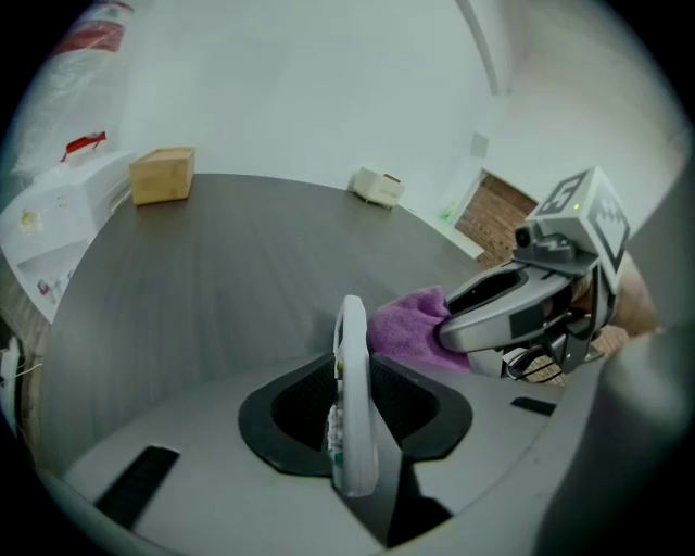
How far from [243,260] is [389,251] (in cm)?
28.8

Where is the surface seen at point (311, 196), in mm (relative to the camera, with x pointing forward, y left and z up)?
(472, 121, 248)

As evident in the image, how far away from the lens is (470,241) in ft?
4.196

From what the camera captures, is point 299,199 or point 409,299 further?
point 299,199

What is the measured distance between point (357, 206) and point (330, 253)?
37.0cm

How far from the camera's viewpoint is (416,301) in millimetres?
121

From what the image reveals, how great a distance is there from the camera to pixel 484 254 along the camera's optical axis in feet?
4.427

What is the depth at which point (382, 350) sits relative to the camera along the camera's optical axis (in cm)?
11.7

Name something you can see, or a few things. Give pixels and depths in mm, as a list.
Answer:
- remote control (353, 381): 97 mm

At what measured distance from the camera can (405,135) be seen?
2.206 feet

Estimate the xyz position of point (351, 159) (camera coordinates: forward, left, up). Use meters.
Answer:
(0.630, -0.006, 0.513)

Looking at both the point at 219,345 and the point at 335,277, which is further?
the point at 335,277

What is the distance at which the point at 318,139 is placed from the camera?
50.0 centimetres

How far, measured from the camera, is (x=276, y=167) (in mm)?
492

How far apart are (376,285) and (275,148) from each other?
0.567 metres

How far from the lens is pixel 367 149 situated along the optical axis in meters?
0.633

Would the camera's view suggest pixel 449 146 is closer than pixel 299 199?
No

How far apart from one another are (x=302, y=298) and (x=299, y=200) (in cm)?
33.7
